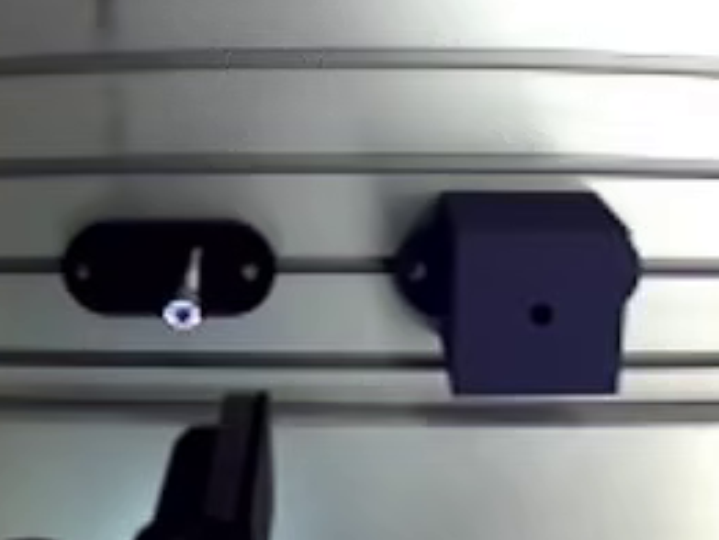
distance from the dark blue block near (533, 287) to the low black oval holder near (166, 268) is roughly 7 in
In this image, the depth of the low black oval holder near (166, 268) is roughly 20 in.
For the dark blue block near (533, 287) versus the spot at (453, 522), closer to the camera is the dark blue block near (533, 287).
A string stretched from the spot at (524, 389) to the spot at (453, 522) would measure 5 in.
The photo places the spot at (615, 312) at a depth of 18 in.
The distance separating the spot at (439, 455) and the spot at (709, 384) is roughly 6 in.
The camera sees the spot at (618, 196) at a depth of 20 in.
